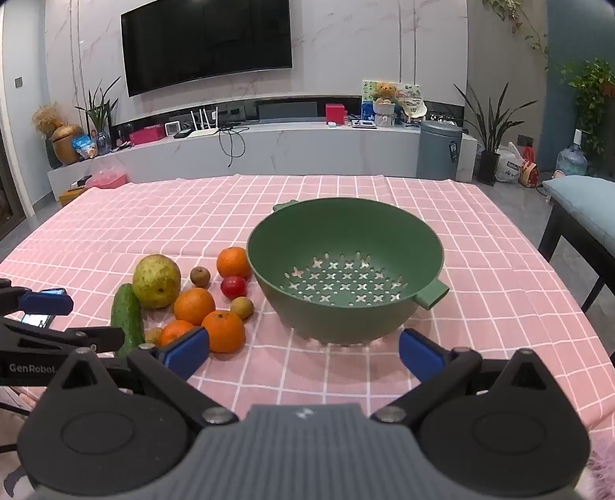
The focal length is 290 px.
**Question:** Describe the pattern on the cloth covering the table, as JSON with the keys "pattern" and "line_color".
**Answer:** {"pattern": "grid of crossing lines", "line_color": "white"}

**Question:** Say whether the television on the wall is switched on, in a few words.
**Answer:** No, its screen is dark.

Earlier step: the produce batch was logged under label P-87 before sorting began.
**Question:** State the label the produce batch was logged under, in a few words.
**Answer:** Label P-87

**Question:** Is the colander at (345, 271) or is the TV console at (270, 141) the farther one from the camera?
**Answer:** the TV console

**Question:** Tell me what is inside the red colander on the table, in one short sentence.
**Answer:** The colander is green, not red, and it is empty.

